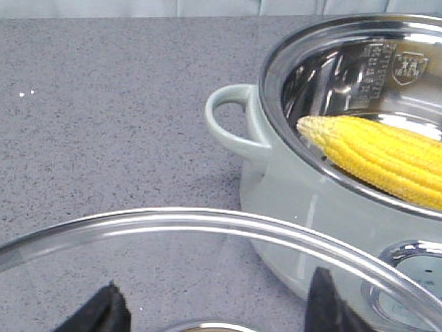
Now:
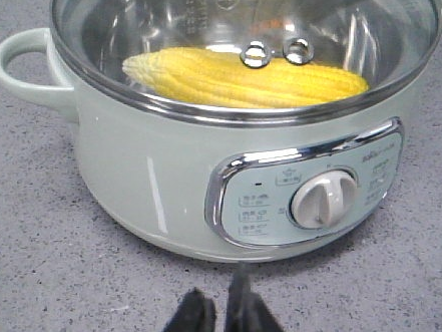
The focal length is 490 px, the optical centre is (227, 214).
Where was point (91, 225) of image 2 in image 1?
[238, 261]
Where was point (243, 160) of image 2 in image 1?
[417, 246]
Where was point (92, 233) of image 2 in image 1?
[238, 268]
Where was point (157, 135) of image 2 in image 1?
[343, 207]
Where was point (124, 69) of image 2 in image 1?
[298, 127]
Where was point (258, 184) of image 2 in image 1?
[428, 270]
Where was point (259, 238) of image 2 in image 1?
[409, 319]
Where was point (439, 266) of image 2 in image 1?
out of view
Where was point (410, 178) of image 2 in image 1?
out of view
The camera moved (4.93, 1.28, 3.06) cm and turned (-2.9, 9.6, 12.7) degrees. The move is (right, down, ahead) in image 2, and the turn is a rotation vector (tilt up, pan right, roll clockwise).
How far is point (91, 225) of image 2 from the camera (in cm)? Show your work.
In image 1: (238, 261)
Lens distortion: small
Without the rotation = (238, 261) rotated by (2.9, -9.6, -12.7) degrees = (164, 242)
Shift in x = 164 - 91 = 73 px
Pixels from centre = 164 - 227 = -63 px
Depth = (focal length * move right - pixels from centre * move ahead) / shift = (490 * 4.93 - (-63) * 3.06) / 73 = (2415.7 - (-192.78)) / 73 = 2608.48 / 73 = 35.7 cm
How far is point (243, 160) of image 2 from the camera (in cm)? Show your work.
In image 1: (417, 246)
Lens distortion: small
Without the rotation = (417, 246) rotated by (2.9, -9.6, -12.7) degrees = (328, 189)
Shift in x = 328 - 243 = 85 px
Pixels from centre = 328 - 227 = 101 px
Depth = (focal length * move right - pixels from centre * move ahead) / shift = (490 * 4.93 - 101 * 3.06) / 85 = (2415.7 - 309.06) / 85 = 2106.64 / 85 = 24.8 cm
